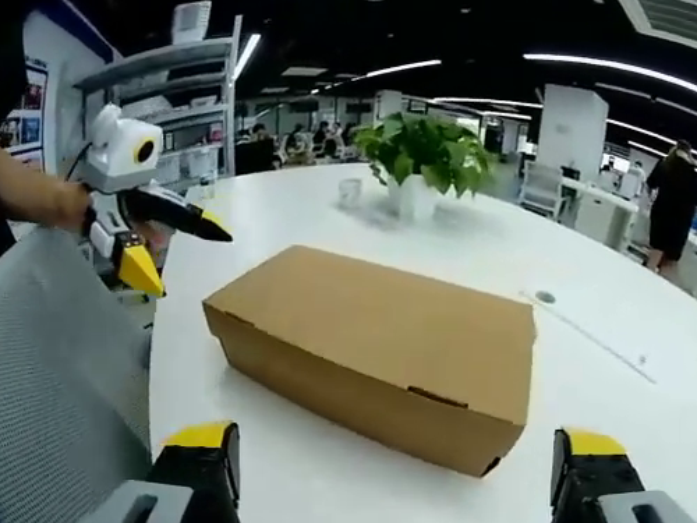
What is the distance between the camera and point (180,396)? Round it. Don't use digits.
Twenty-six centimetres.
Measure point (381,219) to point (437,428), straight line. Round it. Don't use digits.
Sixty-five centimetres.
Does the camera see point (381,219) at a greater distance than point (611,212)? Yes or no?
No.
